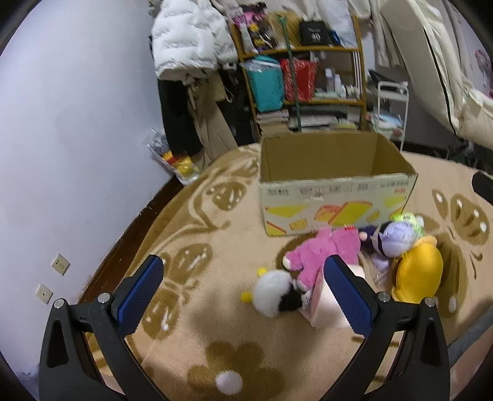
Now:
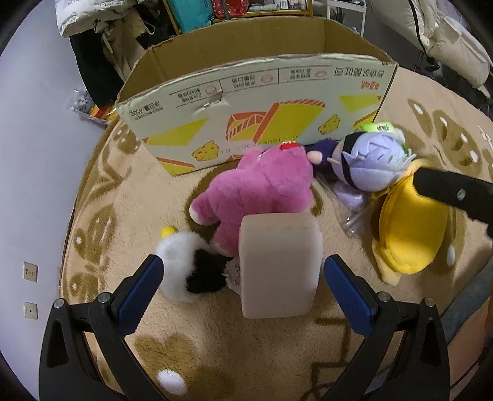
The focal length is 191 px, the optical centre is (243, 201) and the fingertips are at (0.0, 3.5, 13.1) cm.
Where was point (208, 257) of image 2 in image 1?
[293, 289]
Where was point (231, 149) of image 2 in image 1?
[313, 225]
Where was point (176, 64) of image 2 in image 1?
[279, 152]
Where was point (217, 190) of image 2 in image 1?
[308, 248]
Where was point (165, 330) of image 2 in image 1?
[241, 338]
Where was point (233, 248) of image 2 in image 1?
[309, 284]
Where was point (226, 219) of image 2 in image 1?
[309, 266]
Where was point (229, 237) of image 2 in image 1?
[308, 277]
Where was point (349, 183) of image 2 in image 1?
[380, 252]
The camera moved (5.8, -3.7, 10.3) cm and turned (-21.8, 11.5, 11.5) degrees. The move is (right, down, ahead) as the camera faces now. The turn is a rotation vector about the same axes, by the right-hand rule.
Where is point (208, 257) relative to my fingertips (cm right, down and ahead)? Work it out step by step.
Match in image 1: (293, 289)
Lens distortion: too large to triangulate
Depth ≈ 14.6 cm
Right of the camera ≈ -2.8 cm
Down from the camera ≈ 4.4 cm
Offset = (right, down, depth) - fingertips = (-2.8, 4.4, 14.6) - (0.0, 3.5, 13.1) = (-2.8, 0.9, 1.5) cm
Between the fingers? maybe
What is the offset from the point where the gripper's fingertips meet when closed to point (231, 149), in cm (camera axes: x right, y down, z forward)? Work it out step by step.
Match in image 1: (313, 225)
Lens distortion: too large to triangulate
Depth ≈ 18.3 cm
Right of the camera ≈ -1.2 cm
Down from the camera ≈ -5.2 cm
Offset = (right, down, depth) - fingertips = (-1.2, -5.2, 18.3) - (0.0, 3.5, 13.1) = (-1.2, -8.7, 5.2) cm
Between the fingers? no
